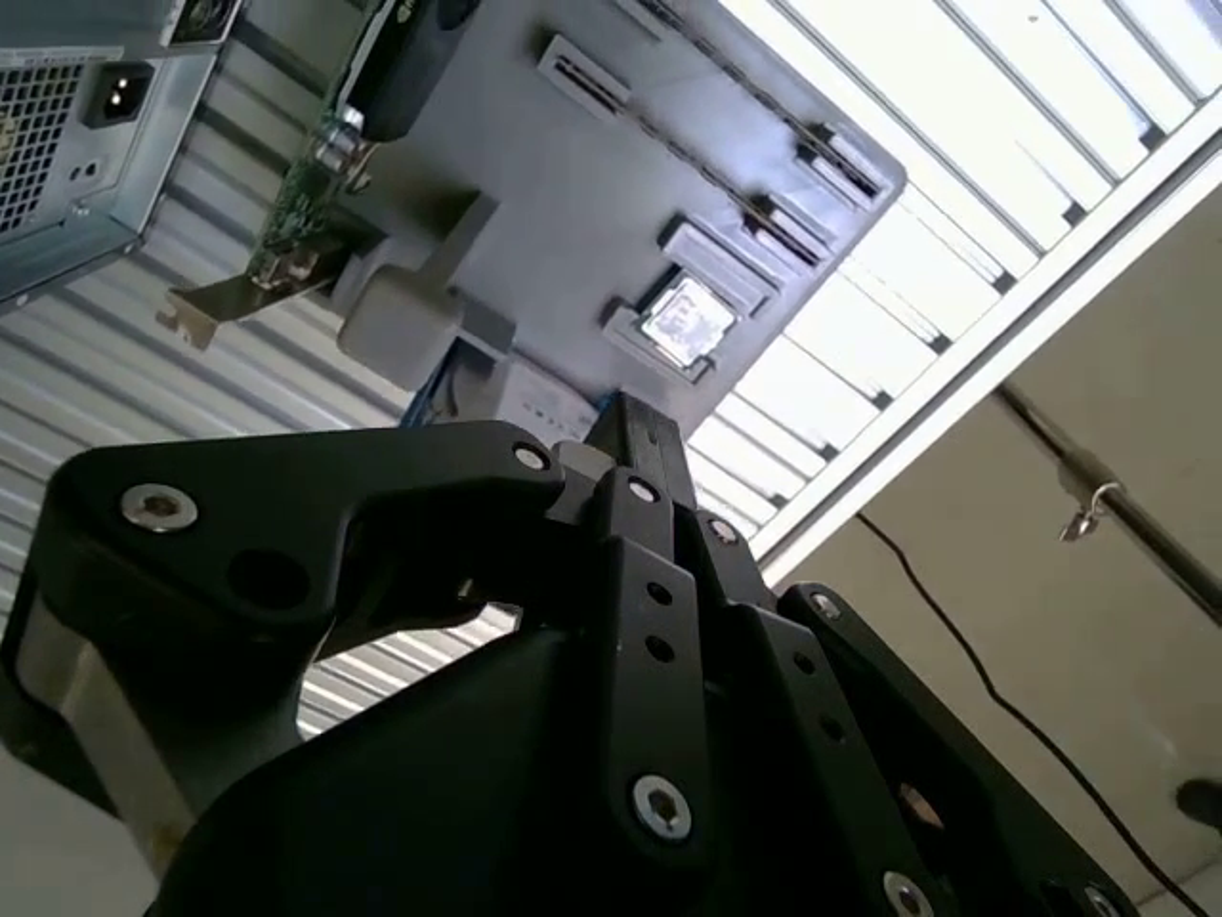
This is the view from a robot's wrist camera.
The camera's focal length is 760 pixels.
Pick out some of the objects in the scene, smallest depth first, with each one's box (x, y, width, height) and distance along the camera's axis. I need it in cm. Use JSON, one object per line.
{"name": "metal computer case", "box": [0, 0, 241, 311], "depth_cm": 27.4}
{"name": "black metal pole", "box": [995, 386, 227, 241], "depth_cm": 53.9}

